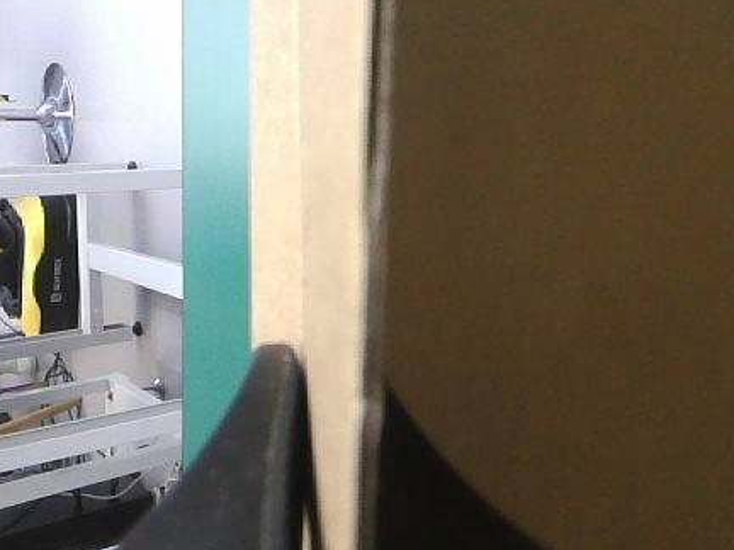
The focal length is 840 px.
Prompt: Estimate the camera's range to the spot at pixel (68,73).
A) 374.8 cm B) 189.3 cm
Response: A) 374.8 cm

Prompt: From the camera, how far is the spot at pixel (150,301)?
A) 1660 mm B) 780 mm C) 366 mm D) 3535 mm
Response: D) 3535 mm

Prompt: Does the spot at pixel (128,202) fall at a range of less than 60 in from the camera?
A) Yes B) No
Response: B) No

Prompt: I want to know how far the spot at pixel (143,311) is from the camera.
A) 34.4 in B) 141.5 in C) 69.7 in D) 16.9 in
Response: B) 141.5 in

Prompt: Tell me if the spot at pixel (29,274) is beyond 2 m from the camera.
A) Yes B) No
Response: A) Yes

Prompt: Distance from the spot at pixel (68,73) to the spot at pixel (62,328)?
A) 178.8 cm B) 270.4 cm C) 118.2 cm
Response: C) 118.2 cm

